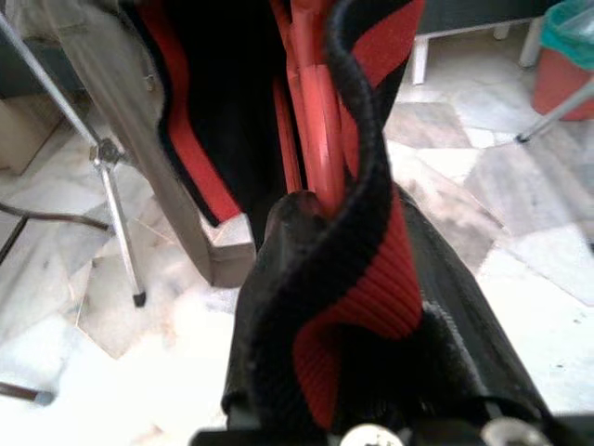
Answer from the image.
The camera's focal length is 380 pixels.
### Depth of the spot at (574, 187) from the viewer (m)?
0.993 m

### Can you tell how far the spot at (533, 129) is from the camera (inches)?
41.7 in

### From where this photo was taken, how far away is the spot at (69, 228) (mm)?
1178 mm

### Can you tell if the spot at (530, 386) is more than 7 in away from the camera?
No

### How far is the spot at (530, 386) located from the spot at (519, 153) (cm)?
121.3 cm

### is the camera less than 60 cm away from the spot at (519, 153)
No

